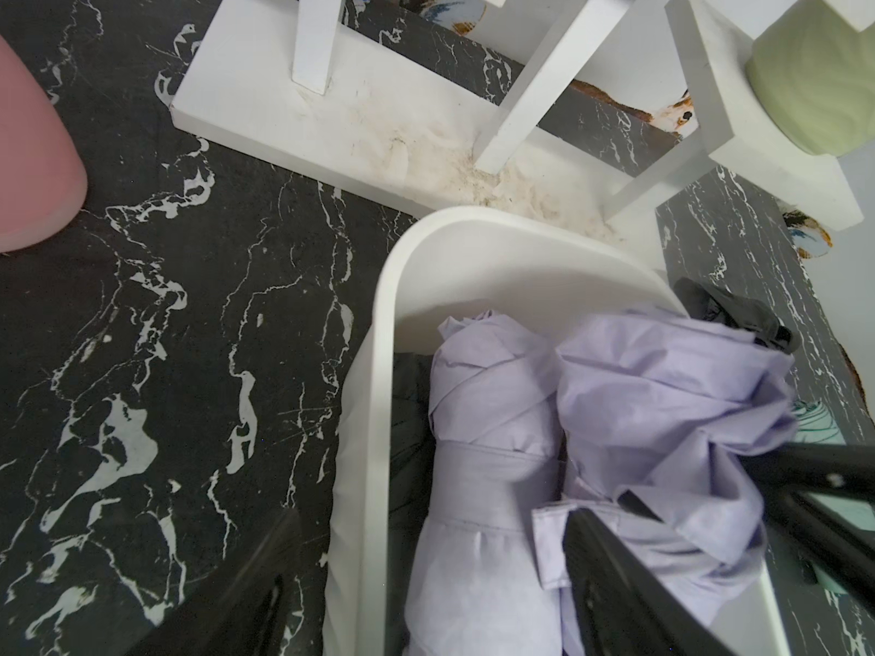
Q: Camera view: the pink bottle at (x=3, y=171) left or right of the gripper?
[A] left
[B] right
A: A
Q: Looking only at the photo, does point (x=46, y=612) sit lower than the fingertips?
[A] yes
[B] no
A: A
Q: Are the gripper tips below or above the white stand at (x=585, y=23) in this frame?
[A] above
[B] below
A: B
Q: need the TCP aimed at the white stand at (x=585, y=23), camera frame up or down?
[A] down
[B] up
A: B
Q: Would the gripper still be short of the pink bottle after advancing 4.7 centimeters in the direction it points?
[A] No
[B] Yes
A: B
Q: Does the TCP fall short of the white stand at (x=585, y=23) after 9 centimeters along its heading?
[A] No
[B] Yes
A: B
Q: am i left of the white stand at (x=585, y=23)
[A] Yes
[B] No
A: A
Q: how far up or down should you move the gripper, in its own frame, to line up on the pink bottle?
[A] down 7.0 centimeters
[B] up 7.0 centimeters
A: B
